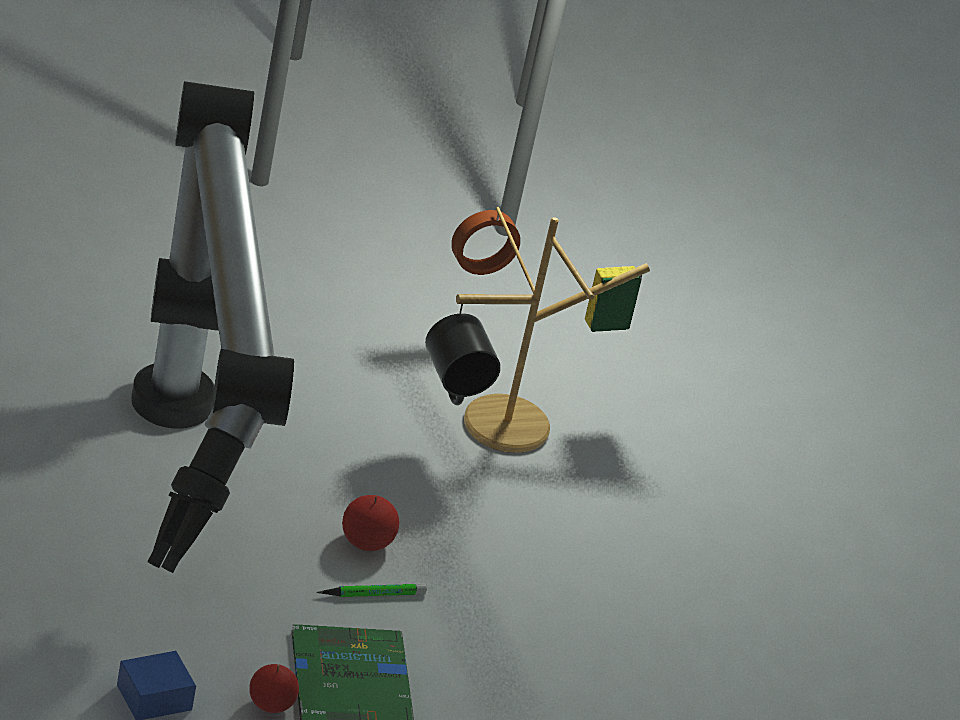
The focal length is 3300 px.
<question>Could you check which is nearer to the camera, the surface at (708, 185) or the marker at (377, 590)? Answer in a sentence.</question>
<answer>Of the surface at (708, 185) and the marker at (377, 590), nearest the camera position is the marker at (377, 590).</answer>
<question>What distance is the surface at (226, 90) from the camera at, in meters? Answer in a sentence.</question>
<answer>The estimated depth of the surface at (226, 90) from the camera is 4.34 m.</answer>
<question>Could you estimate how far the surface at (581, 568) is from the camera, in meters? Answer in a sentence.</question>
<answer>The photo places the surface at (581, 568) at a depth of 4.41 m.</answer>
